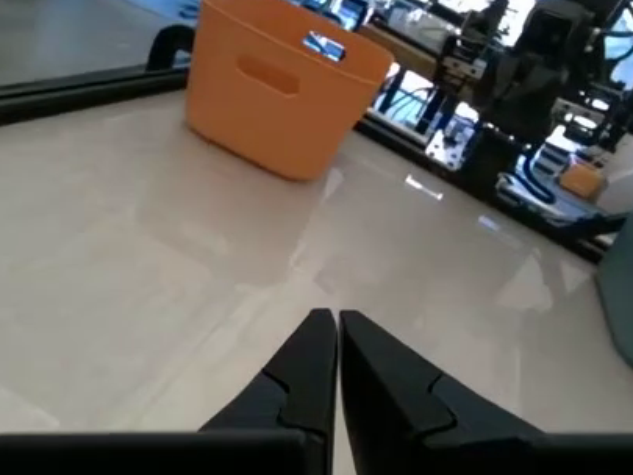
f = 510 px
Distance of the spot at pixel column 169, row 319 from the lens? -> Roughly 11.4 in from the viewpoint.
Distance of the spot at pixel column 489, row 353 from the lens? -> Roughly 16.5 in from the viewpoint.
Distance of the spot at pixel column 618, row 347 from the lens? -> Roughly 20.9 in from the viewpoint.
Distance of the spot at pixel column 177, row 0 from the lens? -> Roughly 158.6 in from the viewpoint.
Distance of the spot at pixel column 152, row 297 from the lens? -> Roughly 11.7 in from the viewpoint.
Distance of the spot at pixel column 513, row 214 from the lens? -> Roughly 29.2 in from the viewpoint.
